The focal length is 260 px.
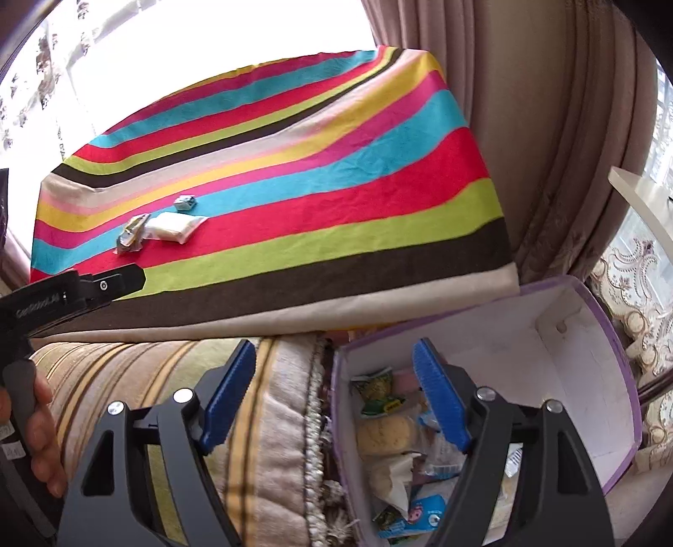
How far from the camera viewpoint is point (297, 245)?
0.249 m

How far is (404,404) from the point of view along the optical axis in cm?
24.6

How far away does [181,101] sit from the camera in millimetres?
477

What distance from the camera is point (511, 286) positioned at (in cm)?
19.8

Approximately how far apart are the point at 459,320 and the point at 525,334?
0.548 feet

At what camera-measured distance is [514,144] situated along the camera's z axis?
0.511 meters

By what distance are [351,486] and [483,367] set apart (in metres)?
0.226

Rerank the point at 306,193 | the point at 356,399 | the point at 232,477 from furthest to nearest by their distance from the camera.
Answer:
1. the point at 306,193
2. the point at 356,399
3. the point at 232,477

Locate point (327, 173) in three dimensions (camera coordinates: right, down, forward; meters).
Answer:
(-0.011, -0.140, 0.329)

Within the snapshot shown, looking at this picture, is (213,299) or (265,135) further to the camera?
(265,135)

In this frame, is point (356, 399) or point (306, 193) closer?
point (356, 399)

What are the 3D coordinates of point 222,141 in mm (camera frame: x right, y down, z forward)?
(-240, -287, 459)

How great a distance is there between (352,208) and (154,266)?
0.810 feet

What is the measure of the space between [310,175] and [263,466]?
0.329 meters

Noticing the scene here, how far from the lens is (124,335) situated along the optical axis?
0.199 metres

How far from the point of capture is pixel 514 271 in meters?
0.200

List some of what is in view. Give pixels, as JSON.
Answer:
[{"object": "white shelf", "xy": [639, 198]}, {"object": "purple box", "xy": [568, 358]}]

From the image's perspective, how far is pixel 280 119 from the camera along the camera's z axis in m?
0.457
